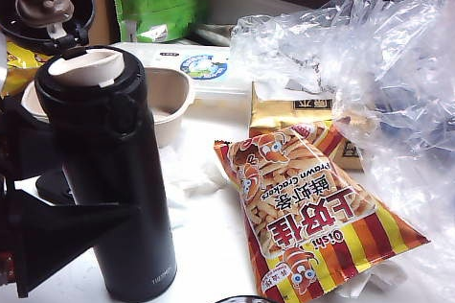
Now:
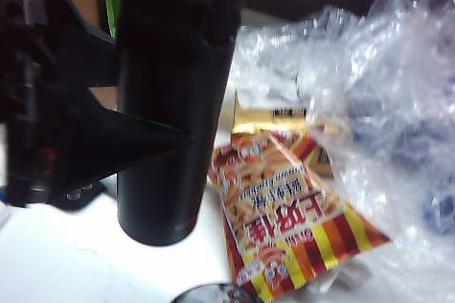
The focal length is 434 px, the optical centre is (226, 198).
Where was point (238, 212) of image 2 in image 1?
[261, 213]
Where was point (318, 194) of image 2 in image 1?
[347, 191]
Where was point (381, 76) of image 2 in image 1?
[415, 64]
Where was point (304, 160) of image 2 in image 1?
[330, 155]
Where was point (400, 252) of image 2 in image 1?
[437, 253]
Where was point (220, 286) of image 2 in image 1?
[247, 298]
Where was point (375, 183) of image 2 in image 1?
[410, 179]
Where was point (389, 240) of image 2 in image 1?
[426, 241]
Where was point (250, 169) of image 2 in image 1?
[272, 166]
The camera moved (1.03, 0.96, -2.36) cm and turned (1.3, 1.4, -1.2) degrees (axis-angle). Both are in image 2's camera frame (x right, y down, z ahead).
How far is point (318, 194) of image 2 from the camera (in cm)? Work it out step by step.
Match in image 1: (347, 191)
Lens distortion: small
Corrected for the turn = (347, 191) rotated by (-1.3, -1.4, 1.2) degrees = (336, 203)
Disparity in x = 336 - 318 = 18 px
Pixels from centre = 336 - 226 = 110 px
Depth = (focal length × move right - pixels from centre × move ahead) / disparity = (434 × 1.03 - 110 × (-2.36)) / 18 = (447.02 - (-259.6)) / 18 = 706.62 / 18 = 39.3 cm
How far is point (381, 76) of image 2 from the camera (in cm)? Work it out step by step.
Match in image 1: (415, 64)
Lens distortion: small
Corrected for the turn = (415, 64) rotated by (-1.3, -1.4, 1.2) degrees = (404, 80)
Disparity in x = 404 - 381 = 23 px
Pixels from centre = 404 - 226 = 178 px
Depth = (focal length × move right - pixels from centre × move ahead) / disparity = (434 × 1.03 - 178 × (-2.36)) / 23 = (447.02 - (-420.08)) / 23 = 867.1 / 23 = 37.7 cm
